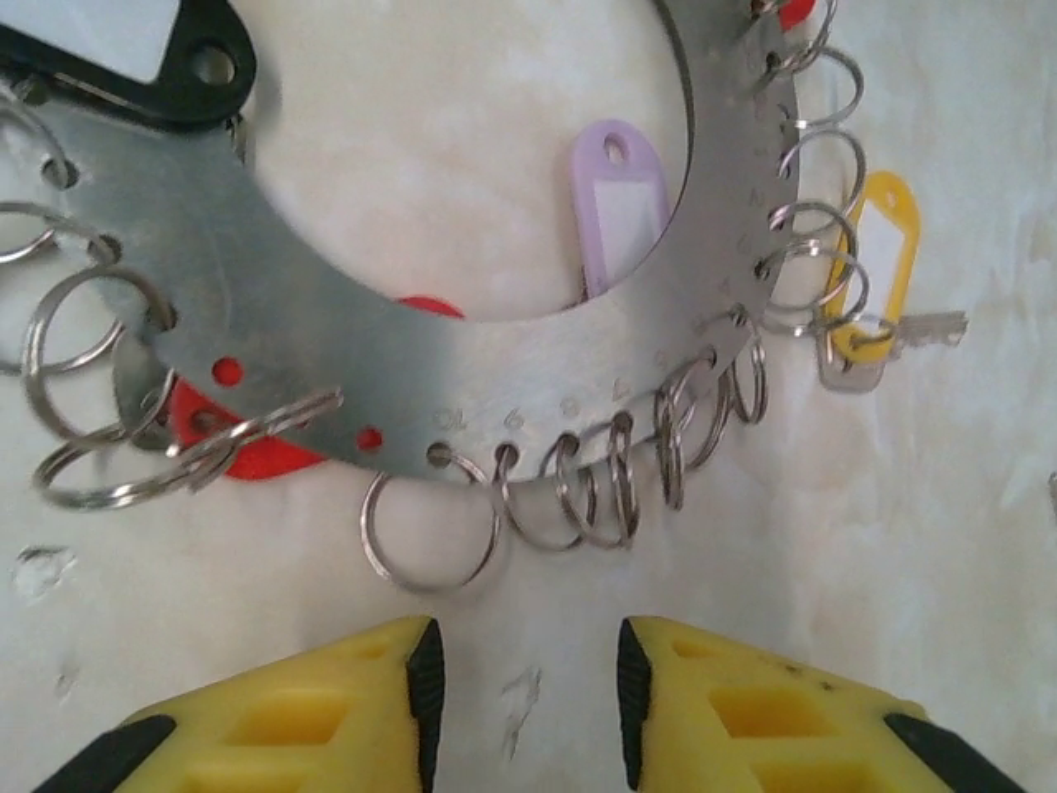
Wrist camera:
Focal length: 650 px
Input: In the wrist camera image, does the yellow tag at pixel (886, 218) need to be moved right or left to be at the red tag at pixel (270, 458)?
Output: left
Input: Hey, can you tell me whether the red tag at pixel (270, 458) is closer to the camera or farther from it than the yellow tag at pixel (886, 218)?
Output: closer
Input: The pale lilac tag at pixel (618, 174) is the target. Which way does the red tag at pixel (270, 458) have to move in the image to reach it, right or left?
Output: right
